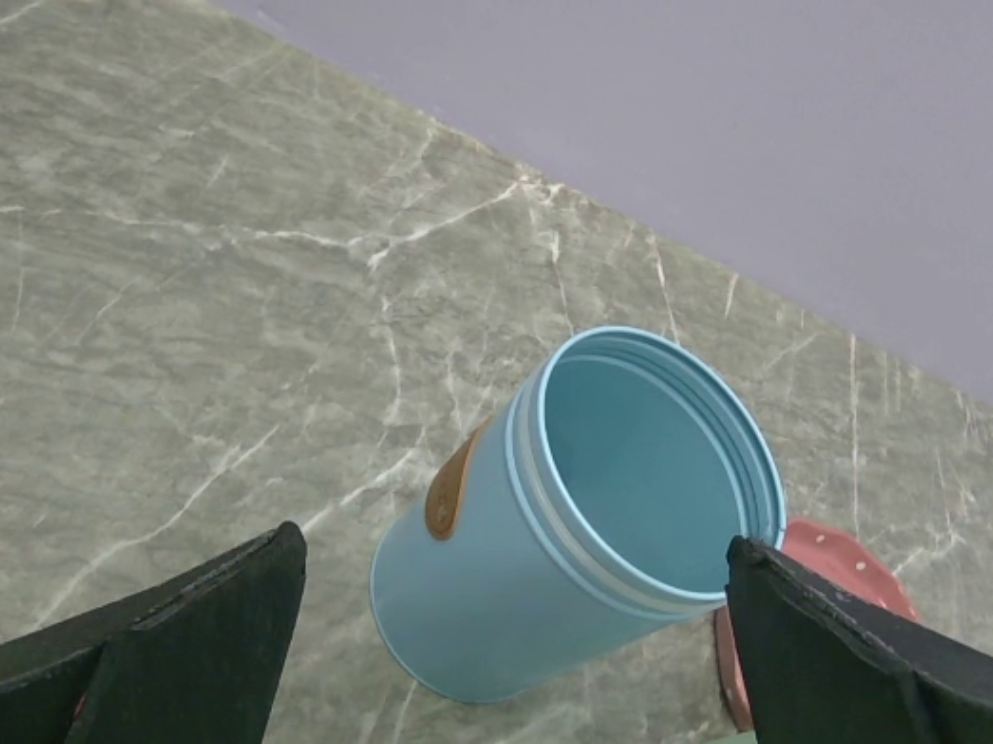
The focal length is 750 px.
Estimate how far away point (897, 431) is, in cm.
66.6
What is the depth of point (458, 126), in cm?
53.5
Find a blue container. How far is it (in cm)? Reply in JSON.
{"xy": [614, 479], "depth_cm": 33.8}
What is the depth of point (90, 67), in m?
0.393
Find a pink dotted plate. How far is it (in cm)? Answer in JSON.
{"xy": [830, 551], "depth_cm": 51.1}
